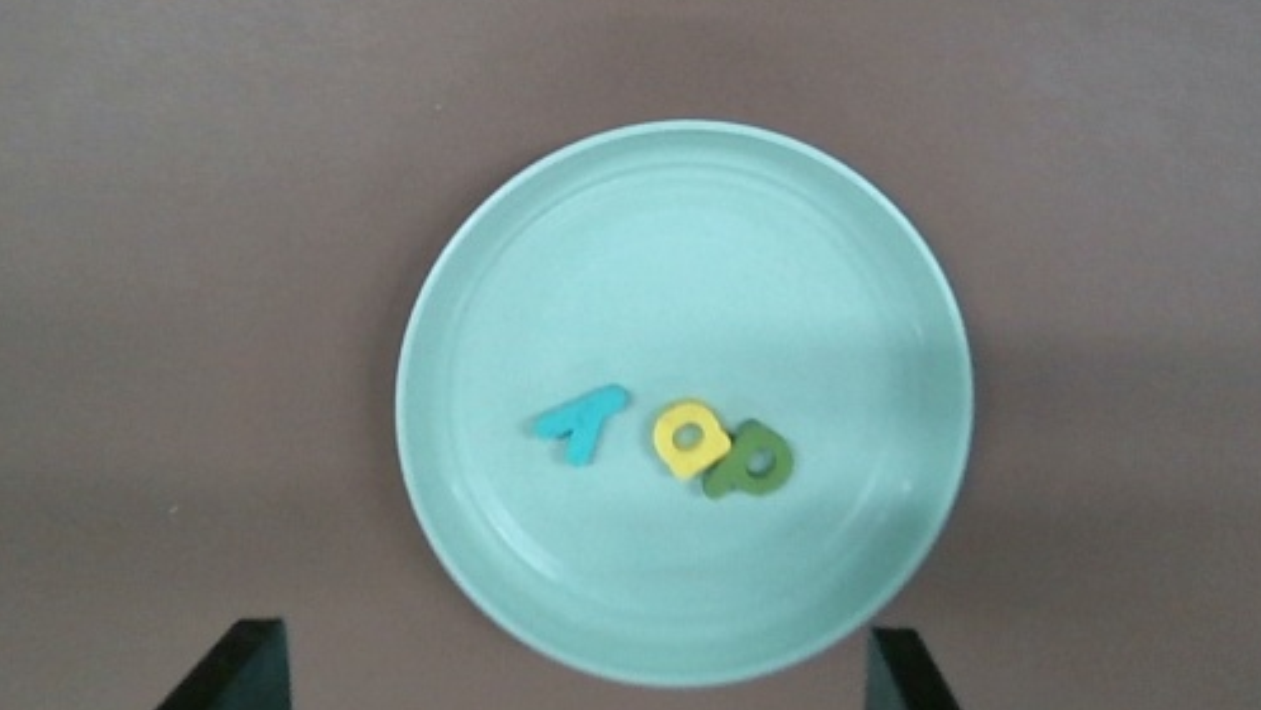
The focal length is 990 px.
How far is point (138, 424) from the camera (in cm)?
35.4
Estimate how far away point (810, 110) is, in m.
0.352
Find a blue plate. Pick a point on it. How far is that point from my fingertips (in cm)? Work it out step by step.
Where the fingertips would meet: at (586, 647), depth ≈ 16.4 cm
Blue plate: at (714, 262), depth ≈ 35.1 cm
Ahead = object depth - fingertip depth = 35.1 - 16.4 = 18.7 cm
Right of the fingertips ≈ 3.3 cm
Down from the fingertips ≈ -7.0 cm
Distance = √(ahead² + right² + down²) = √(18.7² + 3.3² + (-7.0)²) = 20.2 cm
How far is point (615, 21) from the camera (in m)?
0.344
